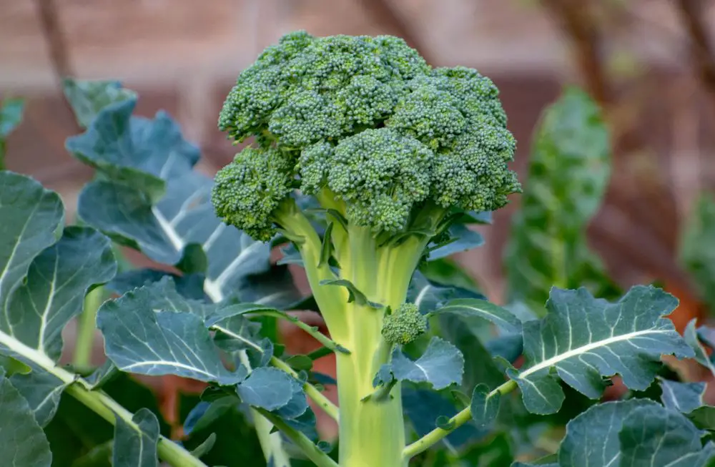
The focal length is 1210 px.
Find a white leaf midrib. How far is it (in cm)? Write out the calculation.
Position in the image: (585, 350)
Edge pixels: (517, 376), (668, 330)
Apparent span = √((668 - 517)² + (376 - 330)²) = 158 px
Physical span ≈ 7.4 cm
Depth = focal length × physical span / apparent span = 1210 × 7.4 / 158 = 56.7 cm
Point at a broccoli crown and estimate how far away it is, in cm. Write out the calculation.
Position in the image: (366, 132)
Edge pixels: (220, 119), (514, 143)
Apparent span = √((514 - 220)² + (143 - 119)²) = 295 px
Physical span ≈ 13.7 cm
Depth = focal length × physical span / apparent span = 1210 × 13.7 / 295 = 56.2 cm
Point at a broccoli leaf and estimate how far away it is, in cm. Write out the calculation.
Position in the image: (559, 202)
Edge pixels: (540, 307), (580, 91)
Apparent span = √((580 - 540)² + (307 - 91)²) = 220 px
Physical span ≈ 17.6 cm
Depth = focal length × physical span / apparent span = 1210 × 17.6 / 220 = 96.8 cm
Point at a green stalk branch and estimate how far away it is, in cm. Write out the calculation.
Position in the image: (452, 423)
Edge pixels: (404, 457), (515, 381)
Apparent span = √((515 - 404)² + (457 - 381)²) = 135 px
Physical span ≈ 6.2 cm
Depth = focal length × physical span / apparent span = 1210 × 6.2 / 135 = 55.6 cm
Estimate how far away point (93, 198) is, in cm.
66.0
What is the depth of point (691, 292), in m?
1.22
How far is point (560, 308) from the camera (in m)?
0.57
